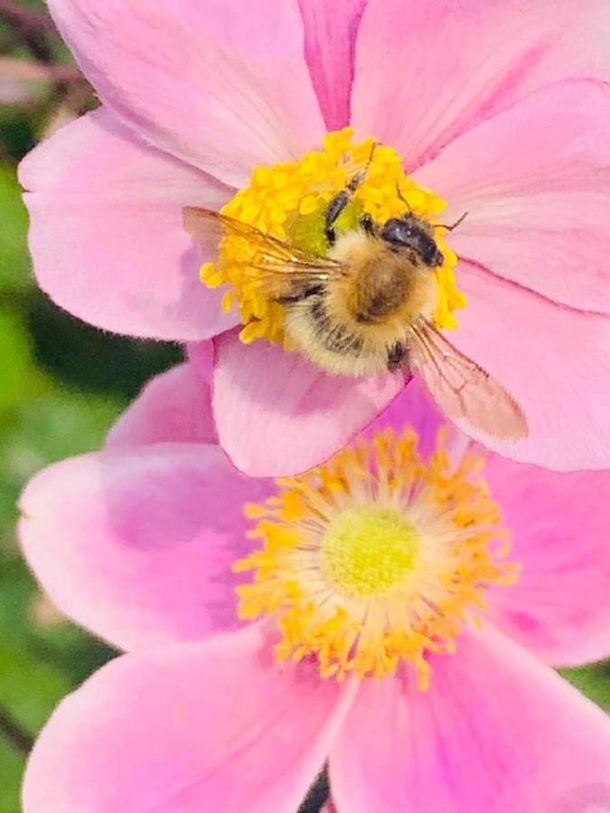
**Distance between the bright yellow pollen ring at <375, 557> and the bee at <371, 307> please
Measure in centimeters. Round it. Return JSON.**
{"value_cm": 3}

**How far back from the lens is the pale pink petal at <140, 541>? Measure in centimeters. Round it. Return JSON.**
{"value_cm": 16}

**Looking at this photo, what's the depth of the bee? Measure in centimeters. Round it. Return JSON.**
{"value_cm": 14}

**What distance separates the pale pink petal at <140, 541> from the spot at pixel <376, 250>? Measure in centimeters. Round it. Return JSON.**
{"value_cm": 3}

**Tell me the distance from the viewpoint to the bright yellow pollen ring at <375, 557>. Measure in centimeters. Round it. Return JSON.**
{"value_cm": 16}

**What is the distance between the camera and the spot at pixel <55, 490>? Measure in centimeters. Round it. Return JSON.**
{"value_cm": 16}

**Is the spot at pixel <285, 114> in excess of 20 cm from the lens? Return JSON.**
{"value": false}

